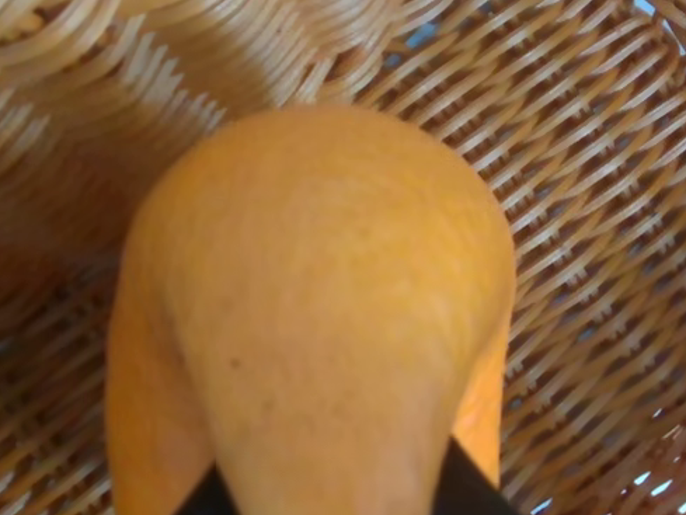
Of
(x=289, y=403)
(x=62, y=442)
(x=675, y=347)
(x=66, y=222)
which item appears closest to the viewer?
(x=289, y=403)

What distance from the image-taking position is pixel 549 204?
0.20 m

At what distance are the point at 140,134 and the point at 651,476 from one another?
0.14 meters

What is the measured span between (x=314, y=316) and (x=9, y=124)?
2.57 inches

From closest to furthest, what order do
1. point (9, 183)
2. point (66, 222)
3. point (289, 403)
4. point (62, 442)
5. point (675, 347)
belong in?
point (289, 403)
point (9, 183)
point (66, 222)
point (62, 442)
point (675, 347)

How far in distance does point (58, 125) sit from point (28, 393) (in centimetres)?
7.2

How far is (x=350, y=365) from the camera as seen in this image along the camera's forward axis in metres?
0.08

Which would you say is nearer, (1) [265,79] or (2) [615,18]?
(1) [265,79]

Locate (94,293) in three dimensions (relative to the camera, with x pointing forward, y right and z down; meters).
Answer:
(0.181, -0.053, 0.008)

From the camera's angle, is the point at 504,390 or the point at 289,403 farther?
the point at 504,390

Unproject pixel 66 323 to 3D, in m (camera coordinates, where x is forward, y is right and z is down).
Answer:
(0.181, -0.059, 0.014)

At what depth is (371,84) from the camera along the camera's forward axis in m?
0.19

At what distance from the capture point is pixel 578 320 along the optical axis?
20.1 centimetres

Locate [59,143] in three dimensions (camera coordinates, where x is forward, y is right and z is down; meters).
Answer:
(0.136, -0.046, -0.018)

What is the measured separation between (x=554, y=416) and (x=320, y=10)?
10.7 centimetres

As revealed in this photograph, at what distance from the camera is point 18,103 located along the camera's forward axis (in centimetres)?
12.1

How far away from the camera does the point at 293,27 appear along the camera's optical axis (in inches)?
6.08

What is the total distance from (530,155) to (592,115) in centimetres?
1.8

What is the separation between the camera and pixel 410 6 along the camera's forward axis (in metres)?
0.18

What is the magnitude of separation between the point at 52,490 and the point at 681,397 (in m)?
0.14

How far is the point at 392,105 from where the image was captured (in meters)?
0.19

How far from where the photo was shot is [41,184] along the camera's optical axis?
0.14 meters
